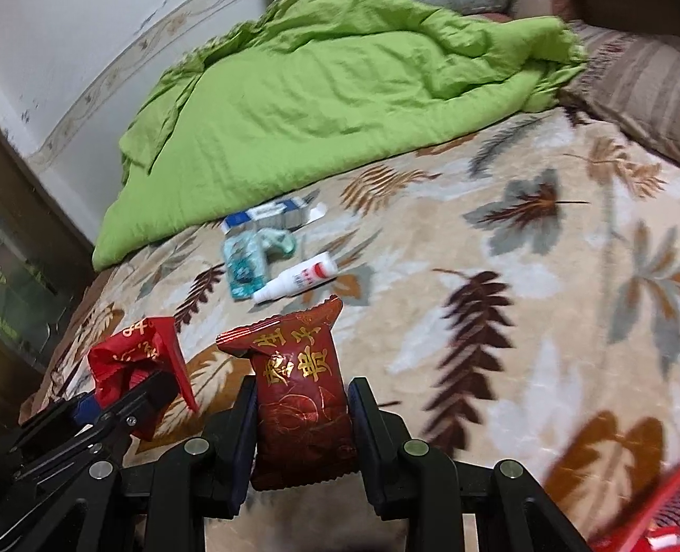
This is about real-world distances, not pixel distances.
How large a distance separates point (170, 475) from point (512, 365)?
211 mm

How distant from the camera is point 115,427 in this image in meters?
0.108

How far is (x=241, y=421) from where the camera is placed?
0.081 m

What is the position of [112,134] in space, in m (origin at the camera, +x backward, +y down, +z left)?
(-0.866, -0.531, 0.785)

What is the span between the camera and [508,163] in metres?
0.386

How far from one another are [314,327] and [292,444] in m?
0.041

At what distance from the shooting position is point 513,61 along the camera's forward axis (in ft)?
1.394

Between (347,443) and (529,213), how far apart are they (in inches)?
12.39

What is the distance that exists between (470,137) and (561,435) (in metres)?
0.478

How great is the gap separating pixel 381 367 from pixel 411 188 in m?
0.238

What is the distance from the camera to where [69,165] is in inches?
35.25

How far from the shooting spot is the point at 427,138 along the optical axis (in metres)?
0.497

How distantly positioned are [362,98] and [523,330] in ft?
1.763

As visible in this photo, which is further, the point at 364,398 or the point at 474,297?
the point at 474,297

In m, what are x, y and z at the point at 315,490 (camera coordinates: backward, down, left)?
(-0.183, 0.144, 0.013)

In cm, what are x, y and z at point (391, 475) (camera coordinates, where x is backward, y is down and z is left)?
(-6.5, 4.6, -1.3)

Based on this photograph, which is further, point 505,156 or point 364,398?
point 505,156

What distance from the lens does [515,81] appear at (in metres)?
0.445

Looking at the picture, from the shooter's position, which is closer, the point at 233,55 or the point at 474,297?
the point at 474,297

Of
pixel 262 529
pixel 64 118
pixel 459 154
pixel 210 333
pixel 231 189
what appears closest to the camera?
pixel 262 529

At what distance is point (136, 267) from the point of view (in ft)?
2.112

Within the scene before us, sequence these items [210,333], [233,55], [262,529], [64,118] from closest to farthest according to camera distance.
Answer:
[262,529] → [210,333] → [233,55] → [64,118]

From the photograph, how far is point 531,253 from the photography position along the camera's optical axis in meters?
0.261
